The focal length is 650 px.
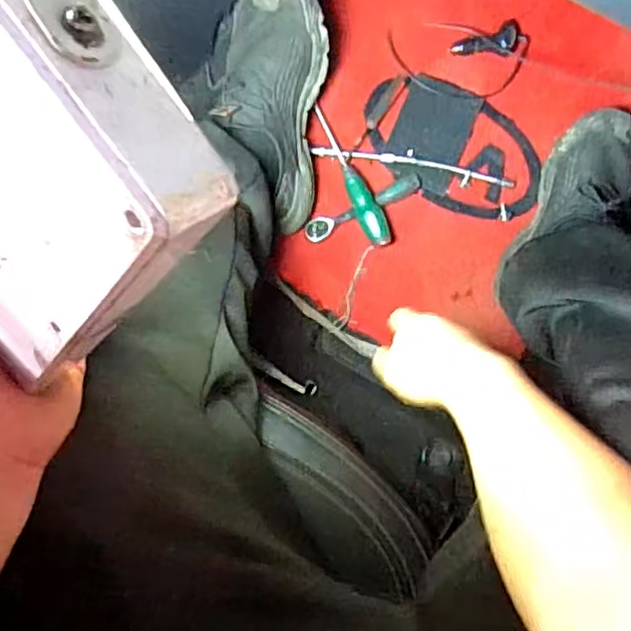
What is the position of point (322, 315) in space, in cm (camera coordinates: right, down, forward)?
(0.9, 0.0, 80.5)

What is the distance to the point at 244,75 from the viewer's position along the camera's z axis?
2.233ft

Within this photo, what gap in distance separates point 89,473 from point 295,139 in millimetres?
449

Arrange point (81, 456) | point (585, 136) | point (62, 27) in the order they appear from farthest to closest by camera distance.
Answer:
point (585, 136) > point (81, 456) > point (62, 27)

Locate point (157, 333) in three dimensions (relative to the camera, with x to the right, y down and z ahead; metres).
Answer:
(-0.102, 0.011, 0.428)

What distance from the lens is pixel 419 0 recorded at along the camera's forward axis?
0.833 meters

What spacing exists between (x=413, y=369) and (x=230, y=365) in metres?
0.148

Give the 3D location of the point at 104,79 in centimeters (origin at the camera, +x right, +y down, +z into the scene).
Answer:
(-5.0, -5.6, 15.4)

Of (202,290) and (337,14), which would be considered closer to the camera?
(202,290)

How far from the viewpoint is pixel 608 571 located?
0.988 feet

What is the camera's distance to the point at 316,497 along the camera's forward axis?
0.508 metres

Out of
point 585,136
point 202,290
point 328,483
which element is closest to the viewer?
point 202,290

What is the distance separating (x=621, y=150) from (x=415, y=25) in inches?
12.11

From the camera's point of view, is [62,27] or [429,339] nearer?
[62,27]

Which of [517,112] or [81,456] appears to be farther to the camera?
[517,112]

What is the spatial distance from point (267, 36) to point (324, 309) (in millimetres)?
320

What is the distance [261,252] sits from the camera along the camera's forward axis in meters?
0.650

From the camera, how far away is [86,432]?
0.399m

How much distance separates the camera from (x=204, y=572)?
409 mm

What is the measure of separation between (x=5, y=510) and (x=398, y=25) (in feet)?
2.424

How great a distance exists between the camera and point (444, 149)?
81.9 cm

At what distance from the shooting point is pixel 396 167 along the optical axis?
817mm

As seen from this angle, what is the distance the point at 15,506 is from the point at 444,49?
28.73 inches
